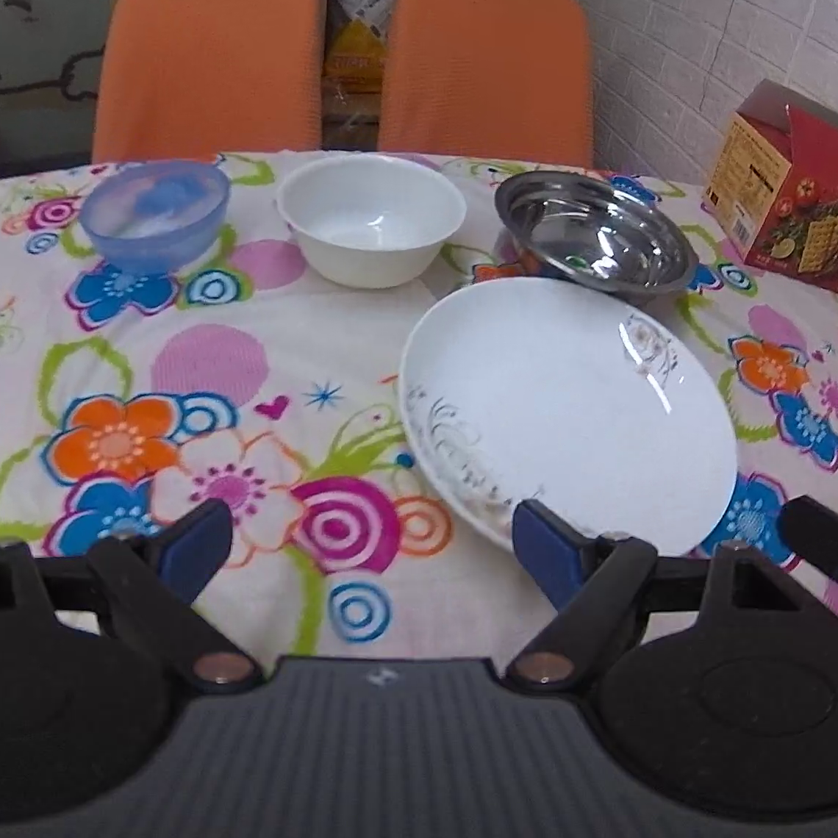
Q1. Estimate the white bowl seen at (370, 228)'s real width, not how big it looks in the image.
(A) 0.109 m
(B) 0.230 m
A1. A

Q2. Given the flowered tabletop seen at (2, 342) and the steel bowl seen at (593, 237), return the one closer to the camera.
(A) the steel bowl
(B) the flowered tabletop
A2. B

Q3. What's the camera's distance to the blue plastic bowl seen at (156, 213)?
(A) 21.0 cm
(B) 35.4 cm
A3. B

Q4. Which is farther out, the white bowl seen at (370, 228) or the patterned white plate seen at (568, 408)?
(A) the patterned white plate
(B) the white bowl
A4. B

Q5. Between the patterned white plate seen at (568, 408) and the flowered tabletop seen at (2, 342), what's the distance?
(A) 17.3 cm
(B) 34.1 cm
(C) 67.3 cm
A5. B

